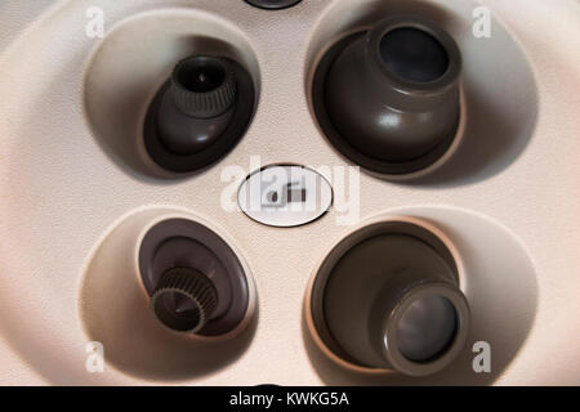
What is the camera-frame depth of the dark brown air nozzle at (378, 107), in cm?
33.2
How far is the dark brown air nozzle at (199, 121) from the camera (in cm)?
34.4
